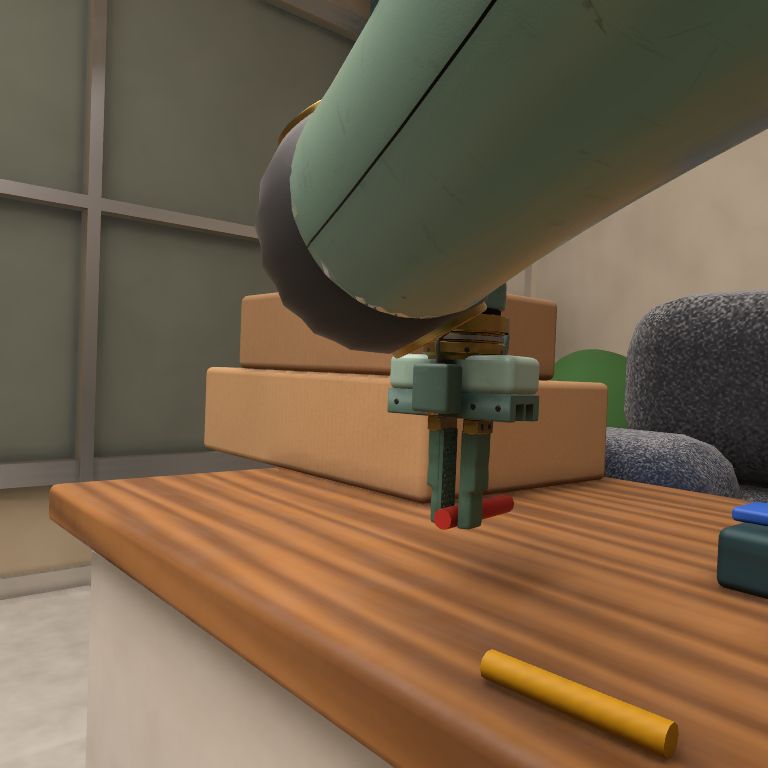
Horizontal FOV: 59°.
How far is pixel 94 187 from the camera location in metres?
2.65

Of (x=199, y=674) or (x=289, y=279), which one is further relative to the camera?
(x=199, y=674)

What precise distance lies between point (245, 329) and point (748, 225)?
202.5 cm

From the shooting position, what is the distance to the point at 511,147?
0.409 feet

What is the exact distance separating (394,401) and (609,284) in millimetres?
2501

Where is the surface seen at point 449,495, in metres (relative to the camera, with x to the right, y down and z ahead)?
(0.052, 0.089, 0.534)

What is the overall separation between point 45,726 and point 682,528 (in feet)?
5.50

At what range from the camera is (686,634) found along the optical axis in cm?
44.6

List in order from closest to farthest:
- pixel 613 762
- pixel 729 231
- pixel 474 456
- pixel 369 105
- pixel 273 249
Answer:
pixel 369 105 < pixel 273 249 < pixel 613 762 < pixel 474 456 < pixel 729 231

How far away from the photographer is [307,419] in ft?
3.38

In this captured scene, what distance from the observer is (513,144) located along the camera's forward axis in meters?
0.12

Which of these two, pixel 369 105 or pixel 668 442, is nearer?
pixel 369 105

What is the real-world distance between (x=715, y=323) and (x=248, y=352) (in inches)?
37.11

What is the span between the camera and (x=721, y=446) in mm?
1364

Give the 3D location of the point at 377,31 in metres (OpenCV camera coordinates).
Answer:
(-0.001, -0.075, 0.144)

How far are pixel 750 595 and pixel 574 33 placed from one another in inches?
21.81

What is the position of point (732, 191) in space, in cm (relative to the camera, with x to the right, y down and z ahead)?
(126.8, -70.0, 244.6)

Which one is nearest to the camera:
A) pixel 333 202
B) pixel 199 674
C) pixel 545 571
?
pixel 333 202

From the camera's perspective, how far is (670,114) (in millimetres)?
104

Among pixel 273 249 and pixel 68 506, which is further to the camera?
pixel 68 506

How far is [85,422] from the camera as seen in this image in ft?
8.74

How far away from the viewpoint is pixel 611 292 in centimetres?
281.0

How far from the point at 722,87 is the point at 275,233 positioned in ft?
0.49
